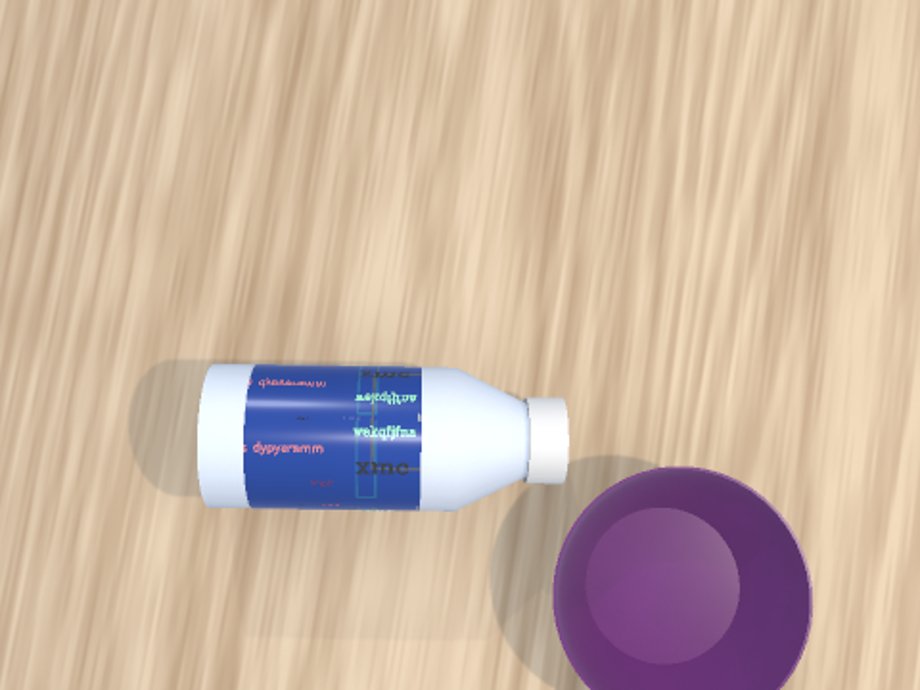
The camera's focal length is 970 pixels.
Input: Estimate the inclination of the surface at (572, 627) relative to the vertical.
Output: 29 degrees
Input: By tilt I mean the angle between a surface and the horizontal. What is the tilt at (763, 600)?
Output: 58 degrees
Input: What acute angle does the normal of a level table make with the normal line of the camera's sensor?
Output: 6 degrees
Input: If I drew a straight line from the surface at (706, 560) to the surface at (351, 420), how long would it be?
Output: 6 inches
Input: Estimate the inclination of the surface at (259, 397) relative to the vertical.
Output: 59 degrees
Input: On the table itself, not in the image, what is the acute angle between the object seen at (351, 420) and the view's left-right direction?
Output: 1 degree
